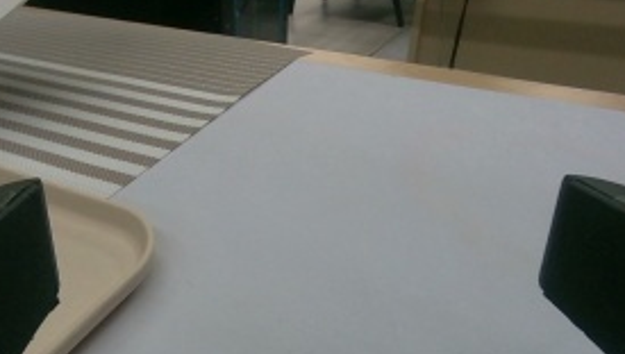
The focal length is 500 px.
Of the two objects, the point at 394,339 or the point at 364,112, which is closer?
the point at 394,339

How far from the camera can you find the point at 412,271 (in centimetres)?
21.5

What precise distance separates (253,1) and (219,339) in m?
1.85

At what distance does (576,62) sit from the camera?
1437mm

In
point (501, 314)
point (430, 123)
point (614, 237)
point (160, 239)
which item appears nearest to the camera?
point (614, 237)

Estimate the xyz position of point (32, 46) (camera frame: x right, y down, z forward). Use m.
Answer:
(-0.274, -0.128, 0.464)

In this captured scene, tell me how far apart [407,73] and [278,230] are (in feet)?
0.97

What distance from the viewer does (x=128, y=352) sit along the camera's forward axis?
6.62 inches

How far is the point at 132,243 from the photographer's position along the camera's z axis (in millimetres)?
211

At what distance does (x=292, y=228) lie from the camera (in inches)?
9.38

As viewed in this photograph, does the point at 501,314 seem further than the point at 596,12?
No

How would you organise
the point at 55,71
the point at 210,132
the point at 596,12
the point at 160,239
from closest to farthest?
1. the point at 160,239
2. the point at 210,132
3. the point at 55,71
4. the point at 596,12

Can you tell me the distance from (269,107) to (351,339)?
21.5 centimetres

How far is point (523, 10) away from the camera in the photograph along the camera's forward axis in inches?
56.25

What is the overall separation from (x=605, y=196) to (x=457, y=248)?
14.9cm

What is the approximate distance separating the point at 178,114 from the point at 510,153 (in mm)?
217

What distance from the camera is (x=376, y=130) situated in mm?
335

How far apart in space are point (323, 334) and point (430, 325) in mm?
41

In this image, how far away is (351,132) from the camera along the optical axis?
13.03 inches

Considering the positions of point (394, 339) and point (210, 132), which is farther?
point (210, 132)

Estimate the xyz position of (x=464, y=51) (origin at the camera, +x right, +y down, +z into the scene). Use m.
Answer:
(0.439, -0.367, 1.515)

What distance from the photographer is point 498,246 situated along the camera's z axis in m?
0.23

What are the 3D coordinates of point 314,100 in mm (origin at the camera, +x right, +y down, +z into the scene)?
(1, -56, 374)
